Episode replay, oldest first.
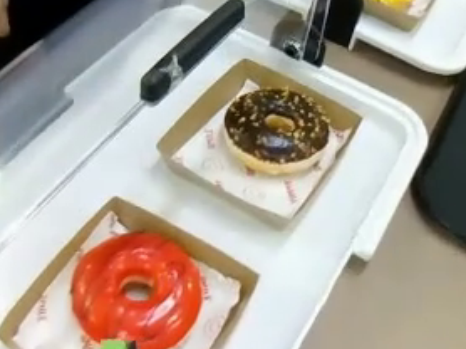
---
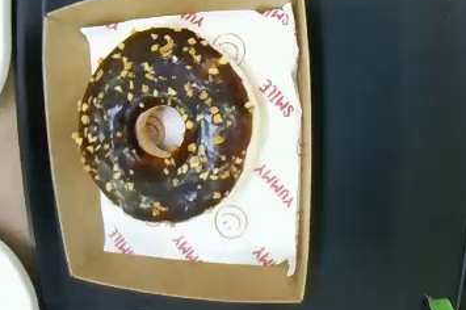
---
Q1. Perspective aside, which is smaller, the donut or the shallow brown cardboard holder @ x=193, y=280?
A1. the donut

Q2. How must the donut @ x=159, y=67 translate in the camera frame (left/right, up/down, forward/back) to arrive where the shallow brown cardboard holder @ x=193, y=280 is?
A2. right by 1.2 cm, down by 10.8 cm, forward by 3.7 cm

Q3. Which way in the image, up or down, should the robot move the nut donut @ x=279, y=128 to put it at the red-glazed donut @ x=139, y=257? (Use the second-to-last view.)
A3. down

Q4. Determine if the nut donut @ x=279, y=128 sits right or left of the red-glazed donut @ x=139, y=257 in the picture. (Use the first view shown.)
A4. right

